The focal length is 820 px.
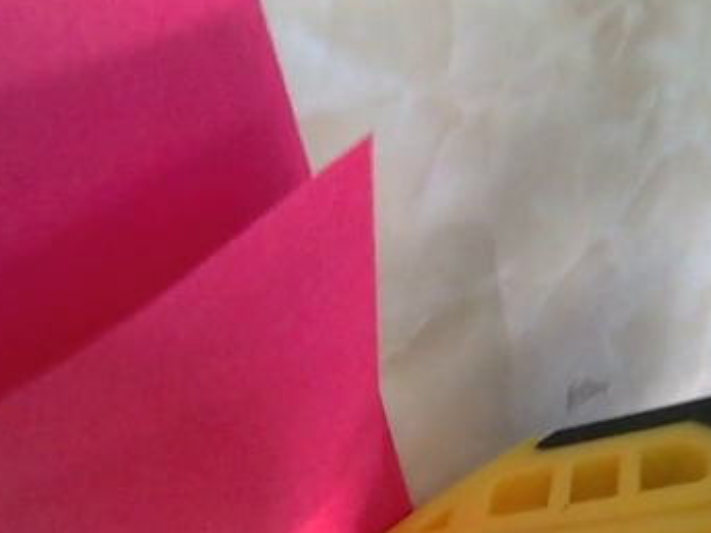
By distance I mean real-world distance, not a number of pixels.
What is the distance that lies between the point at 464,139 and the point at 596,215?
0.040m

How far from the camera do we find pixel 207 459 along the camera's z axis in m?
0.101

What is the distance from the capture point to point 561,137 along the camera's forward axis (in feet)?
0.463

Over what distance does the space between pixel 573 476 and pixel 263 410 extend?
0.167ft

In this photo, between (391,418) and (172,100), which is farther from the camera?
(391,418)

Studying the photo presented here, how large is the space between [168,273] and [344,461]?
4.1cm

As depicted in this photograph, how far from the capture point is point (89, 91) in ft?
0.289

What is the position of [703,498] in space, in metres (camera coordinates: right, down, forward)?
(0.047, 0.031, 0.104)

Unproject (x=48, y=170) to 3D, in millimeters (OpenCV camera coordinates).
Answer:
(-32, -10, 87)

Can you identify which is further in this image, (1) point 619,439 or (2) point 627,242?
(2) point 627,242

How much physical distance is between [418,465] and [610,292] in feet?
0.185

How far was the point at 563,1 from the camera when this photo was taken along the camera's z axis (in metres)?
0.134

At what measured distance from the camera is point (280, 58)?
0.103 metres

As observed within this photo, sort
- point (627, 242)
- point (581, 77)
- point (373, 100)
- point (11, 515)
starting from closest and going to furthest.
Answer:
point (11, 515) → point (373, 100) → point (581, 77) → point (627, 242)

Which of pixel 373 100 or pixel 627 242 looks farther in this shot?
pixel 627 242

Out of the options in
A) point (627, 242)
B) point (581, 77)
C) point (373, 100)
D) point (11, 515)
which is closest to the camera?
point (11, 515)

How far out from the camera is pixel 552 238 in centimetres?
14.5

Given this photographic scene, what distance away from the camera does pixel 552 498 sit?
118mm

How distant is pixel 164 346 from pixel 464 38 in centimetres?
6.3

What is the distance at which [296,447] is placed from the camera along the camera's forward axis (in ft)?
0.363

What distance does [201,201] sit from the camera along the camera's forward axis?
0.099m

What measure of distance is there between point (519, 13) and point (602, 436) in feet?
0.222

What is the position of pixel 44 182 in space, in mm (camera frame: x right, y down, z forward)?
(-32, -8, 87)
